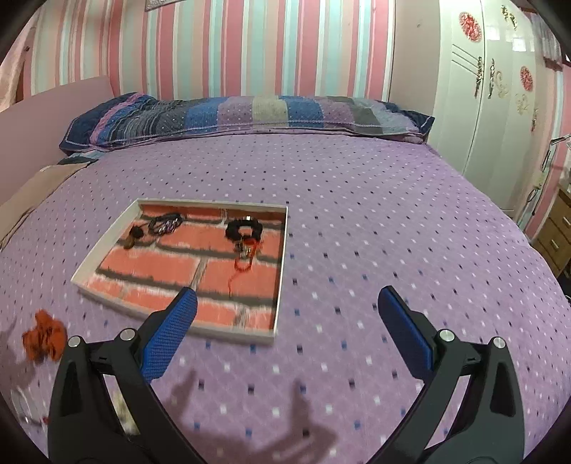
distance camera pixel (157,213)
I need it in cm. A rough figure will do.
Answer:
approximately 41 cm
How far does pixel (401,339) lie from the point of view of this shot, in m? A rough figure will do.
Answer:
approximately 0.08 m
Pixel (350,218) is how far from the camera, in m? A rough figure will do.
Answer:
approximately 0.43 m
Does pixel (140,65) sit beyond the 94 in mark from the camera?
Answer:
nope
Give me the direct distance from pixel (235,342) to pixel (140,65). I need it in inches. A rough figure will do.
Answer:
approximately 79 in
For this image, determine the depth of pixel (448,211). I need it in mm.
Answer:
approximately 466 mm
